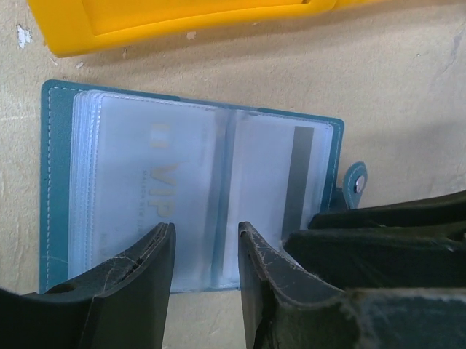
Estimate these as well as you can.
Question: Locate the card holder with one point.
Answer: (199,182)

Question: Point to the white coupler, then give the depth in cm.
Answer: not in view

